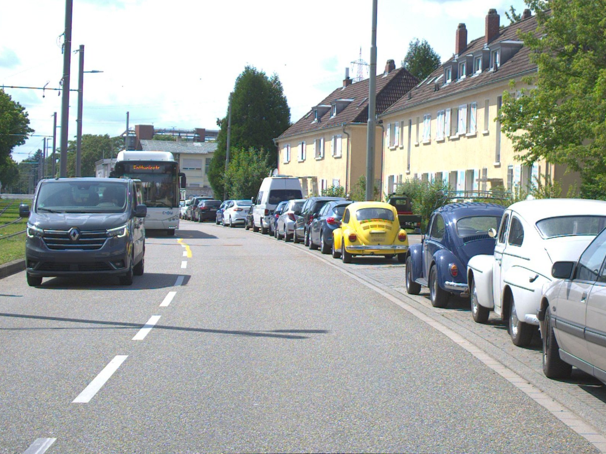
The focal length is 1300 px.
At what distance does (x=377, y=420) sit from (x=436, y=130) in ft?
187

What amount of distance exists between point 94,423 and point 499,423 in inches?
110

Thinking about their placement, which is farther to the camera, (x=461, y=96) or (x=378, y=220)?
(x=461, y=96)

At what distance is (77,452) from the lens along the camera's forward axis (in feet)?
26.1

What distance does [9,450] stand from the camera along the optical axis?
7.96 metres

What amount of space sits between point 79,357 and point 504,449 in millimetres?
5763

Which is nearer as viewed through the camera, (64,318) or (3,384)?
(3,384)

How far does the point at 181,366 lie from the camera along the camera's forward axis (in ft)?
39.4

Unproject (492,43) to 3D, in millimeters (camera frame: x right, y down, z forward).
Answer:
(10016, -9618, 68221)

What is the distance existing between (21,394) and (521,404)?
3908mm

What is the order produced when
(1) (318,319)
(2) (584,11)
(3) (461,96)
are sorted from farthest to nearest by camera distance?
1. (3) (461,96)
2. (2) (584,11)
3. (1) (318,319)

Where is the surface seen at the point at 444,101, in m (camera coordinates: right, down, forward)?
(6.92, -6.07, 63.18)

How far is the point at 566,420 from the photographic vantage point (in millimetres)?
9190

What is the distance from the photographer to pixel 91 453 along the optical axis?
7.94m

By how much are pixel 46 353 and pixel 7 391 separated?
2.63 metres

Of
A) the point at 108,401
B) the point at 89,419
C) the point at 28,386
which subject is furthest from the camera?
the point at 28,386

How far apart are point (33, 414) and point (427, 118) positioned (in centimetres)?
5901

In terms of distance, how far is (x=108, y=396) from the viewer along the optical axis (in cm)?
1021

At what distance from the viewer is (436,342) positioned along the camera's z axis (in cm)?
1402

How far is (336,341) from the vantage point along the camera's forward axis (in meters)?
14.3

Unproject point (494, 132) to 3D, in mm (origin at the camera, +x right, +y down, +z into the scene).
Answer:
(8159, -3997, 55306)

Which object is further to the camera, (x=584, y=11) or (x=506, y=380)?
(x=584, y=11)

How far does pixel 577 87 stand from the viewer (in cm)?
3692
